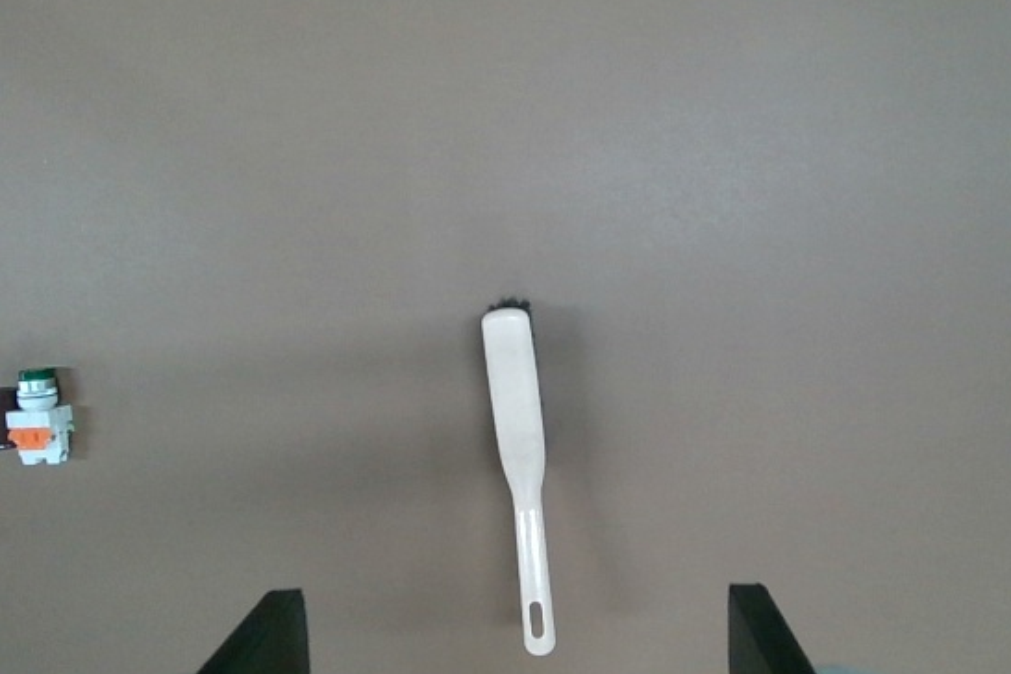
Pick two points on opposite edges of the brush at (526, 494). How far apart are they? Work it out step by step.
Real span ≈ 29.6 cm
Edge pixels: (504, 306), (545, 655)
Apparent span = √((545 − 504)² + (655 − 306)²) = 351 px
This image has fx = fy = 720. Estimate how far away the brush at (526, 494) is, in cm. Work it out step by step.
Distance = focal length × real span ÷ apparent span = 720 × 29.6 ÷ 351 = 60.7 cm
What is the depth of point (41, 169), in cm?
61.5
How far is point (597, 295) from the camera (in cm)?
62.3
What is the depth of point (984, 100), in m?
0.592
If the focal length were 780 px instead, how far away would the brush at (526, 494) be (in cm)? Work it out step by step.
Distance = focal length × real span ÷ apparent span = 780 × 29.6 ÷ 351 = 65.8 cm
